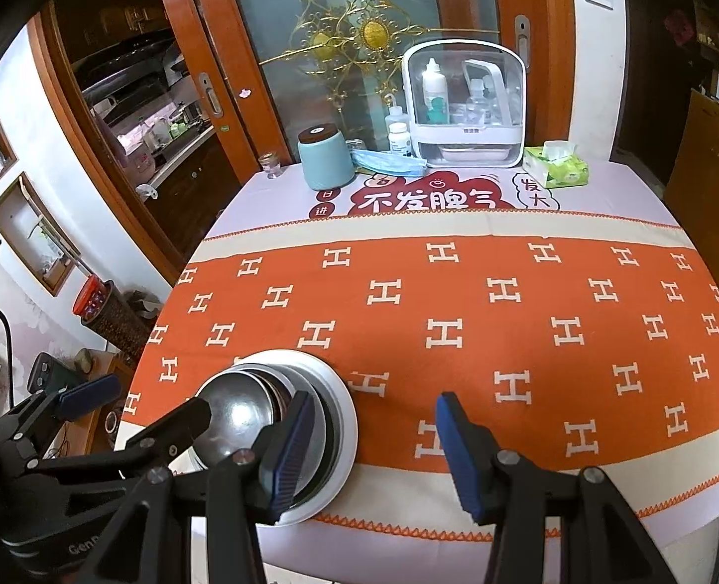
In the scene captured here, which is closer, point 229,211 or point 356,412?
point 356,412

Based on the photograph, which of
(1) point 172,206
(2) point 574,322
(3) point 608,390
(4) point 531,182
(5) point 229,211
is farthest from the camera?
(1) point 172,206

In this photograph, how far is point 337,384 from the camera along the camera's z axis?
0.343m

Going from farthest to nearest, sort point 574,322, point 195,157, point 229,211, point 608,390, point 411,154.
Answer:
point 195,157 > point 229,211 > point 411,154 > point 574,322 > point 608,390

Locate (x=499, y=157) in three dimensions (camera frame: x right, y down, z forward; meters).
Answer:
(0.312, -0.313, 0.591)

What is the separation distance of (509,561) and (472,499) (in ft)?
0.089

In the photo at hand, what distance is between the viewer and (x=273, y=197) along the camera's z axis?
714 millimetres

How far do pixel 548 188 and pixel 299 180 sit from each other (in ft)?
1.954

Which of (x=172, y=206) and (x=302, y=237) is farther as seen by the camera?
(x=172, y=206)

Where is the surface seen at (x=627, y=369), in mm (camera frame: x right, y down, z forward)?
(352, 93, 273)

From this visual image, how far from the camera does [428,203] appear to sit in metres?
0.563

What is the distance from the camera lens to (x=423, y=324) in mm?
393

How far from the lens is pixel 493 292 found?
40.2 centimetres

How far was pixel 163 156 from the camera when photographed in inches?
50.14

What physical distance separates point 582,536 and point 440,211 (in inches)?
21.68

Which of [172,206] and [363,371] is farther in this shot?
[172,206]

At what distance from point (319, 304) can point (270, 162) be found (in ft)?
1.724

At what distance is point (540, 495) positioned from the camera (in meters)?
0.054

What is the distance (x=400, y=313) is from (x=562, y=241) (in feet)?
1.043

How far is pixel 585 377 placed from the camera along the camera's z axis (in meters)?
0.290

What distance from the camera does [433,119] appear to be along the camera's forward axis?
1.890 feet

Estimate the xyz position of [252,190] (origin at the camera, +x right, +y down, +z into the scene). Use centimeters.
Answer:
(-29.5, -28.2, 77.3)

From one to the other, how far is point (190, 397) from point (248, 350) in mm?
122
